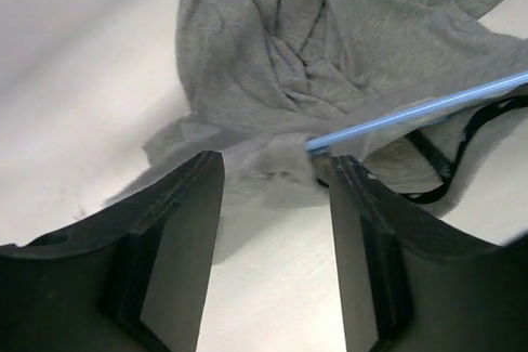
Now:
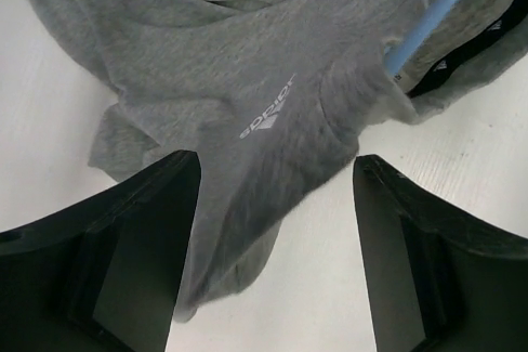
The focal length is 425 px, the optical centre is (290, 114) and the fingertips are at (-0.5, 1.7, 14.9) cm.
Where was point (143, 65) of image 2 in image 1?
[217, 107]
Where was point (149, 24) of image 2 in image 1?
[238, 84]
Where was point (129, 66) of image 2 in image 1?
[208, 103]
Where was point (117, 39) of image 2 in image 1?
[212, 81]
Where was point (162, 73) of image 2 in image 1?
[226, 119]
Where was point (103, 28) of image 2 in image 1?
[208, 69]
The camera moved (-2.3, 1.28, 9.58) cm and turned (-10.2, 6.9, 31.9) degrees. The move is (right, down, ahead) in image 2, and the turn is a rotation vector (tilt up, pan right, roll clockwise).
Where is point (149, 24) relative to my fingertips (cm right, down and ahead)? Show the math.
In image 1: (238, 84)
Lens distortion: small
Corrected for the turn = (238, 84) rotated by (10.2, -6.9, -31.9) degrees = (156, 57)
Disparity in y = 57 - 24 = 33 px
Pixels from centre = 57 - 114 = -57 px
Depth = (focal length * move down - pixels from centre * move ahead) / disparity = (425 * 1.28 - (-57) * 9.58) / 33 = (544 - (-546.06)) / 33 = 1090.06 / 33 = 33.0 cm
Right of the camera = (x - centre x) * depth / focal length = (149 - 290) * 33.0 / 425 = -10.9 cm
Down from the camera = (y - centre y) * depth / focal length = (24 - 114) * 33.0 / 425 = -7.0 cm
From the fingertips = (right, down, depth) - fingertips = (-10.9, -7.0, 33.0) - (-0.5, 1.7, 14.9) = (-10.4, -8.7, 18.1) cm
Would the fingertips close on that exact spot? no
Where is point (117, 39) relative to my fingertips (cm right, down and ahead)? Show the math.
In image 1: (212, 81)
Lens distortion: small
Corrected for the turn = (212, 81) rotated by (10.2, -6.9, -31.9) degrees = (131, 68)
Disparity in y = 68 - 39 = 29 px
Pixels from centre = 68 - 114 = -46 px
Depth = (focal length * move down - pixels from centre * move ahead) / disparity = (425 * 1.28 - (-46) * 9.58) / 29 = (544 - (-440.68)) / 29 = 984.68 / 29 = 34.0 cm
Right of the camera = (x - centre x) * depth / focal length = (117 - 290) * 34.0 / 425 = -13.8 cm
Down from the camera = (y - centre y) * depth / focal length = (39 - 114) * 34.0 / 425 = -6.0 cm
From the fingertips = (right, down, depth) - fingertips = (-13.8, -6.0, 34.0) - (-0.5, 1.7, 14.9) = (-13.3, -7.7, 19.1) cm
Would the fingertips close on that exact spot? no
